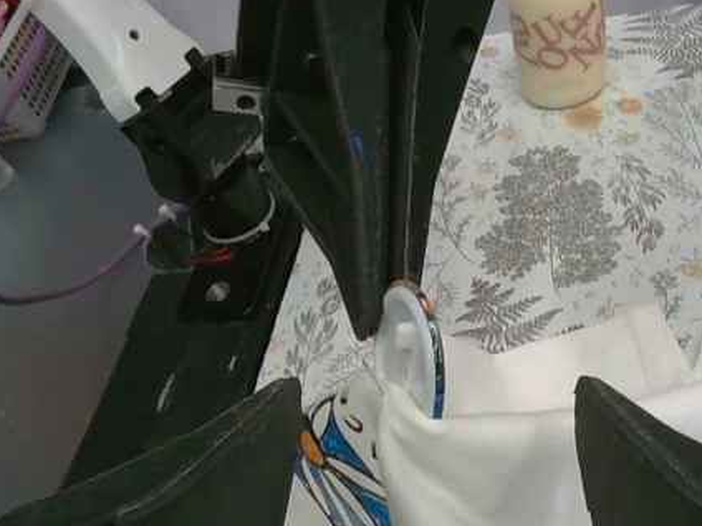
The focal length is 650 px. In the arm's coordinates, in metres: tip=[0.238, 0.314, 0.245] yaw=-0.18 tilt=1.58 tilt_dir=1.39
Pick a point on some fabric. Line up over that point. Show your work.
Fabric: at (484, 487)
Spot straight below the gripper: (436, 391)
Offset right in the image ~ 0.008 m
Offset up in the image ~ -0.014 m
Image right, in the arm's axes = (cos(yaw), sin(yaw)) = (cos(-0.18), sin(-0.18)) = (0.984, -0.179)
Image up, in the arm's axes = (-sin(yaw), cos(yaw)) = (0.179, 0.984)
Move = offset right * image right + offset up * image up = 0.008 * (0.984, -0.179) + (-0.014) * (0.179, 0.984) = (0.005, -0.015) m
Goal = tip + move = (0.238, 0.314) + (0.005, -0.015) = (0.243, 0.299) m
Distance to move = sqrt(0.005**2 + (-0.015)**2) = 0.016 m
Lined up to begin with (within 0.02 m)? 0.016 < 0.02, so yes
